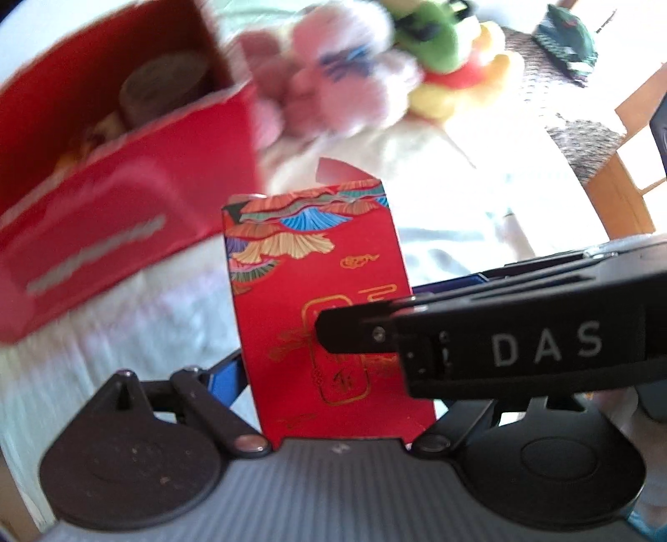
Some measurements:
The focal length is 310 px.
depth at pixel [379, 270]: 0.131 meters
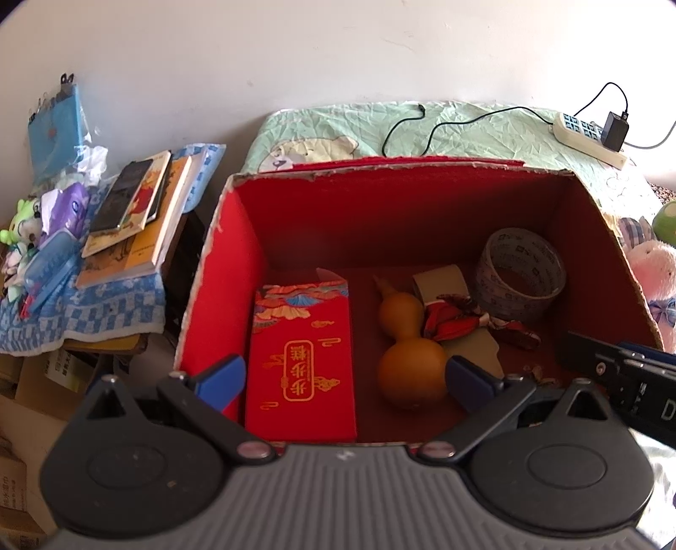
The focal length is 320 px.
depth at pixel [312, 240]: 0.292 meters
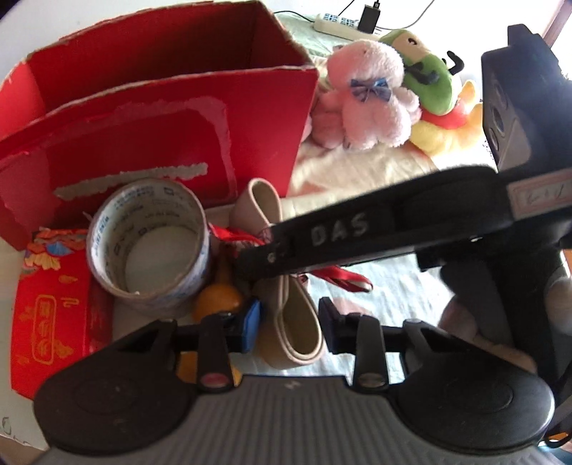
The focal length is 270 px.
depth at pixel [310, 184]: 0.252 meters
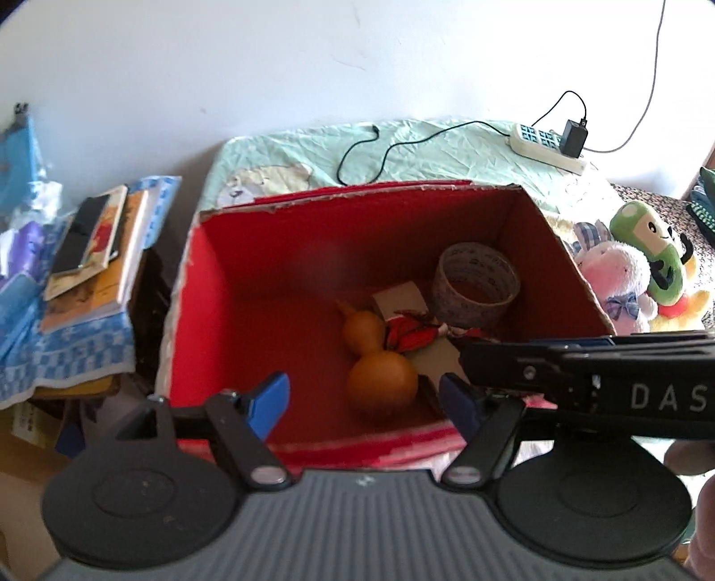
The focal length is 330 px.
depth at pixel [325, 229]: 0.285 meters
